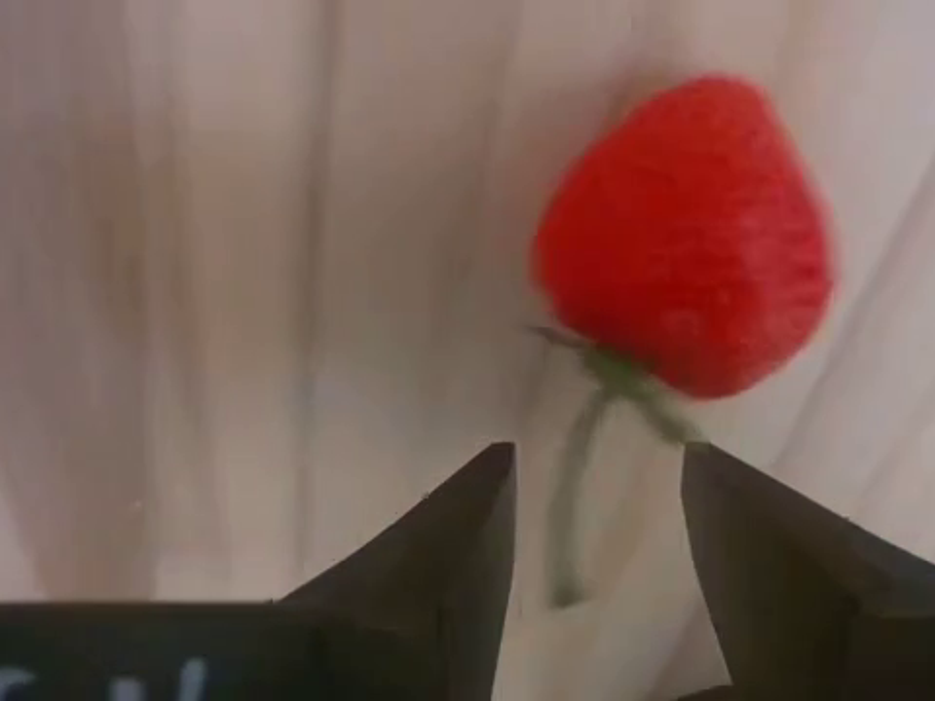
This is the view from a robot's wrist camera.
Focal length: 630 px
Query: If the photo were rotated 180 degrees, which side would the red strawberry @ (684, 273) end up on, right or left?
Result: left
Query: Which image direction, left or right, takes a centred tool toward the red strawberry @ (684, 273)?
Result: right
